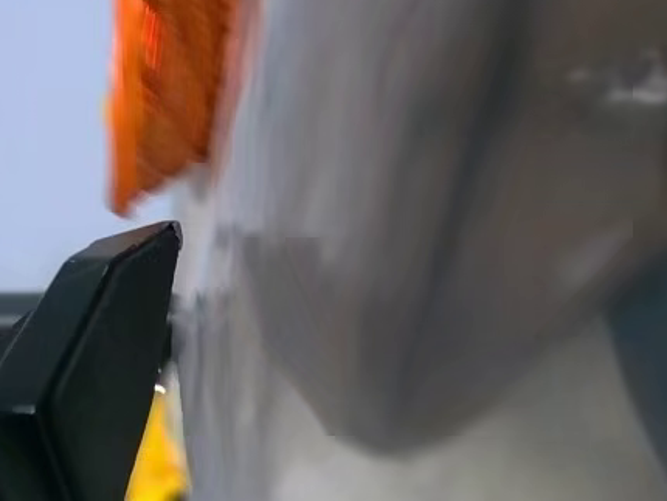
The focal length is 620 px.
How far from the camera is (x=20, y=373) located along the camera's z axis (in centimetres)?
6.3

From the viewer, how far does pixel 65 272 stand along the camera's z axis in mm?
79

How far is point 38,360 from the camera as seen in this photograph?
0.064 metres

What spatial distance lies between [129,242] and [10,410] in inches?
1.10

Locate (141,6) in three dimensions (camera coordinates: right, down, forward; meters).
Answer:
(-0.102, -0.130, 0.315)

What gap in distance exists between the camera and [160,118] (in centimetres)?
35.0

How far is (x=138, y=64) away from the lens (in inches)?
12.73

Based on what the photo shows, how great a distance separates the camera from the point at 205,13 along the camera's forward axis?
0.344 metres

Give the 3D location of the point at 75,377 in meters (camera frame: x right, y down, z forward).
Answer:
(-0.028, 0.013, 0.066)

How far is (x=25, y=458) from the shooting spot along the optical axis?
6.2 centimetres

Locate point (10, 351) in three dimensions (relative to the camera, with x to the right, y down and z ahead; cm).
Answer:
(-3.4, 1.1, 6.5)

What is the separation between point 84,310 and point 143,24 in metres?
0.289

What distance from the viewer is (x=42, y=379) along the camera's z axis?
0.204ft

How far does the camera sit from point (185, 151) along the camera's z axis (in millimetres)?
384
